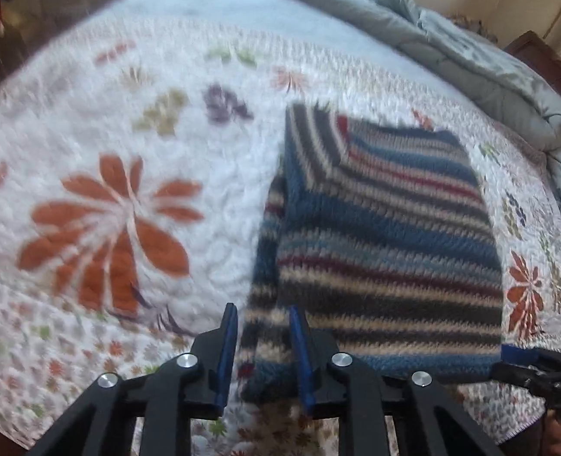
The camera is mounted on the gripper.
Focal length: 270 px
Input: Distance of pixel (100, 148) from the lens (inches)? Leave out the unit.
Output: 8.7
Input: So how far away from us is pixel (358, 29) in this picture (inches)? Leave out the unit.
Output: 28.6
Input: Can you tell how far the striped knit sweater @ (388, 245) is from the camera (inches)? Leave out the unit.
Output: 6.9
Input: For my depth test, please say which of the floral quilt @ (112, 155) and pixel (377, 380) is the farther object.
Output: floral quilt @ (112, 155)
